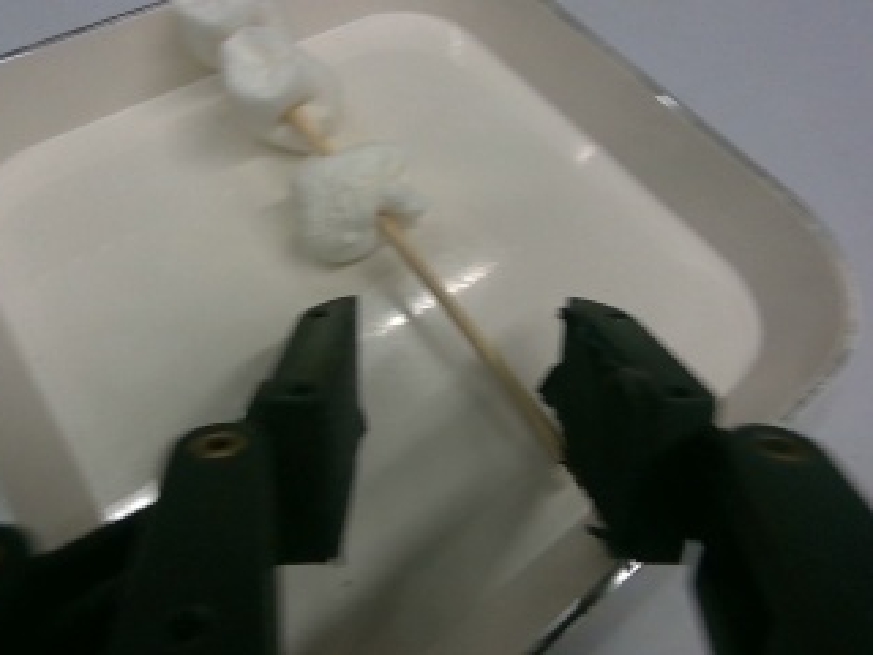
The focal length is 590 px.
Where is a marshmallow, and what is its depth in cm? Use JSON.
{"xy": [353, 186], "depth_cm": 12.0}
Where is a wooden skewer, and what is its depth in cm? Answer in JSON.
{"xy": [298, 121], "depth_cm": 13.1}
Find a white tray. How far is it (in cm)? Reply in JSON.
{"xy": [80, 197], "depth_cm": 13.2}
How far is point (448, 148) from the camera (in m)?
0.146
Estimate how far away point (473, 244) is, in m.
0.133
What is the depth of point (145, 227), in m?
0.130
